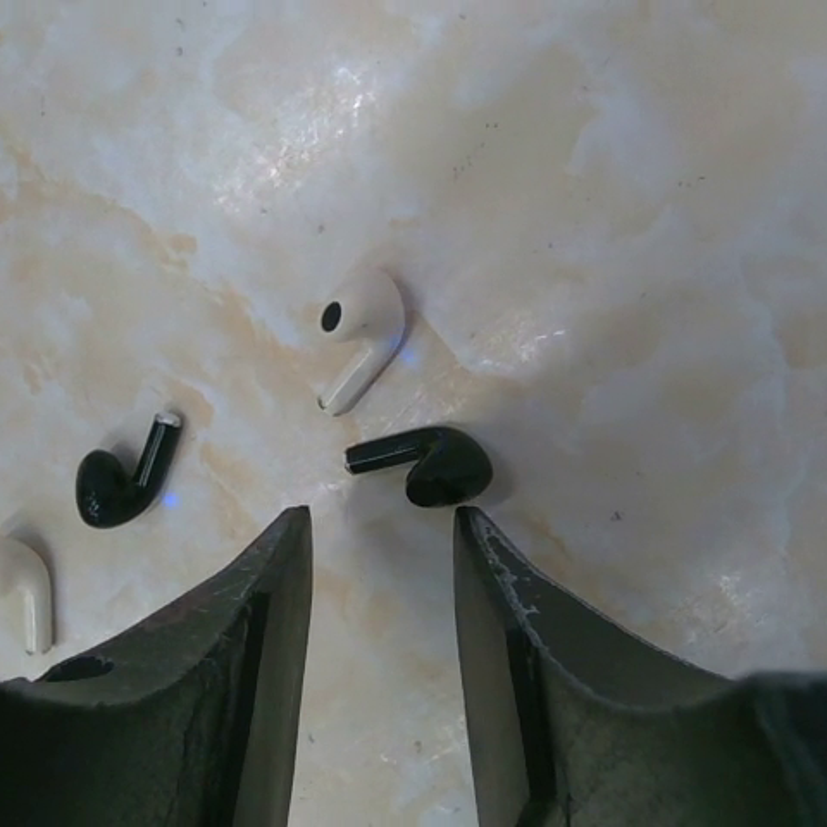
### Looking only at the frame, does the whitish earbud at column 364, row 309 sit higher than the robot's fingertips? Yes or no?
yes

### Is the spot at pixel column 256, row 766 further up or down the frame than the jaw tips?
down

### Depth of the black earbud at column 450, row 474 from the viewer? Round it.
roughly 6 in

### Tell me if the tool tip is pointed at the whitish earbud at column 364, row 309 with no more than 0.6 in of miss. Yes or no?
no

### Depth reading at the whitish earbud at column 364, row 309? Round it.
roughly 6 in

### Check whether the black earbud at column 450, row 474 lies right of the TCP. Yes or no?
yes

